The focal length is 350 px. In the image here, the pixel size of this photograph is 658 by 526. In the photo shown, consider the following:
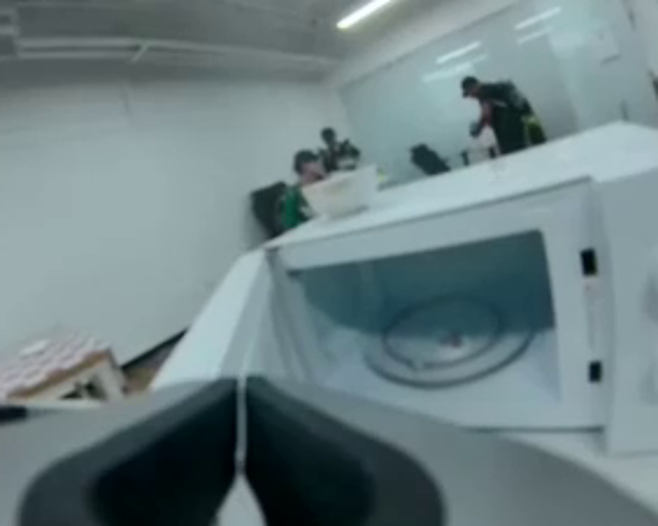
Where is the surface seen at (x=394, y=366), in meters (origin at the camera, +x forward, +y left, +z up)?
(0.491, -0.091, -0.141)

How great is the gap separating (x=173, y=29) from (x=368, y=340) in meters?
4.089

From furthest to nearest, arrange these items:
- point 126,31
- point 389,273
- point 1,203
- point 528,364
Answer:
point 126,31, point 1,203, point 389,273, point 528,364

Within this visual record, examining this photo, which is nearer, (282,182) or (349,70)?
(282,182)

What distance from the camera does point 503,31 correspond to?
411.3cm

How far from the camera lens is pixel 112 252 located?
8.736ft

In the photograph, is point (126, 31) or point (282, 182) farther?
point (282, 182)

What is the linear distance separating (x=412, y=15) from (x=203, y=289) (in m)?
4.959

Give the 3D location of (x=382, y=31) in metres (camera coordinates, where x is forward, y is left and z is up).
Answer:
(4.983, -1.019, 3.629)

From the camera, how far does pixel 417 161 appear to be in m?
4.893

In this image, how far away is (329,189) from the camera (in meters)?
0.412

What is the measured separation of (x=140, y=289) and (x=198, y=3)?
11.072 ft

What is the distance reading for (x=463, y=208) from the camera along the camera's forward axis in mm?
304

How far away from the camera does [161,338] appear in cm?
298.8

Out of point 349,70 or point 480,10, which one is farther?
point 349,70

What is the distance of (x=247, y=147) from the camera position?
13.471 feet

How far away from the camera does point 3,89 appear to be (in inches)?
73.61

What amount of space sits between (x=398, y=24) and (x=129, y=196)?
476.6 centimetres

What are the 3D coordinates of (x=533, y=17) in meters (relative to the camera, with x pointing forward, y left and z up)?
(3.835, -2.889, 3.037)

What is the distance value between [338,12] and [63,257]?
5210mm

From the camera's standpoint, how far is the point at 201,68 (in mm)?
3632

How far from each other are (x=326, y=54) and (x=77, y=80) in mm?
4249

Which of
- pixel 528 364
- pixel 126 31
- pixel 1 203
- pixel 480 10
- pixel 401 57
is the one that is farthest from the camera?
pixel 401 57
